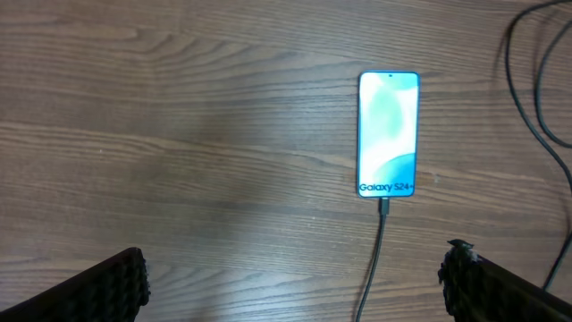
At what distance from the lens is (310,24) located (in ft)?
1.139

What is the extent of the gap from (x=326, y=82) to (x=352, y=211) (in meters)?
0.168

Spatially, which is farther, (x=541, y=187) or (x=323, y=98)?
(x=541, y=187)

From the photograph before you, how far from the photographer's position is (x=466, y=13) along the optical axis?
0.361 metres

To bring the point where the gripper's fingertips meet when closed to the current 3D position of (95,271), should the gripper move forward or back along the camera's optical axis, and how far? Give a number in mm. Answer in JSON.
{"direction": "back", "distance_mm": 24}

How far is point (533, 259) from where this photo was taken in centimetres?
41.1

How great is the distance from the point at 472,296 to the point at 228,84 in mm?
320

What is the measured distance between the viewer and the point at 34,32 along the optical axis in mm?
324

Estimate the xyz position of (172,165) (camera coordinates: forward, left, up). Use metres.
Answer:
(0.354, 0.140, -0.004)

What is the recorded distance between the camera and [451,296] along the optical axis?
0.091 meters

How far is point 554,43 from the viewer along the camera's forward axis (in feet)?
1.164

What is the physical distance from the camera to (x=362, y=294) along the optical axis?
15.61 inches

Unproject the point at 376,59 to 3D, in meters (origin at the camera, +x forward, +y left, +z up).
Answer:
(0.359, -0.111, 0.126)

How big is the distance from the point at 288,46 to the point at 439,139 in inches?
8.95

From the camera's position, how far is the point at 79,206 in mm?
351

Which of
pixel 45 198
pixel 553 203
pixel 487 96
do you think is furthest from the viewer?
pixel 553 203

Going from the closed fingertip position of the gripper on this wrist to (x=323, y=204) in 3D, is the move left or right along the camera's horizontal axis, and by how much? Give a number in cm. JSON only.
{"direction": "right", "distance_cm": 4.9}

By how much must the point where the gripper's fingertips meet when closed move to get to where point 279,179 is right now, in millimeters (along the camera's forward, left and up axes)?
(272, 8, 11)

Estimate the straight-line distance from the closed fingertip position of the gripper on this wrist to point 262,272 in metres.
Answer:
0.308

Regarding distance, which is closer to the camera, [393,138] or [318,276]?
[393,138]

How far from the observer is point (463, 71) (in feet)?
1.212

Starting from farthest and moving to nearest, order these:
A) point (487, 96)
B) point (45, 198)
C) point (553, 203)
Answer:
point (553, 203) → point (487, 96) → point (45, 198)

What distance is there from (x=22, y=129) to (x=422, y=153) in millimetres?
487

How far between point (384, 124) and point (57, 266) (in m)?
0.443

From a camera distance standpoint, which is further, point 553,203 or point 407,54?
point 553,203

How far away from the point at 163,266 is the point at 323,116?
27.9cm

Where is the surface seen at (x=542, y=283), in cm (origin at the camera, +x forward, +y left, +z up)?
(41.7, -37.1, -17.6)
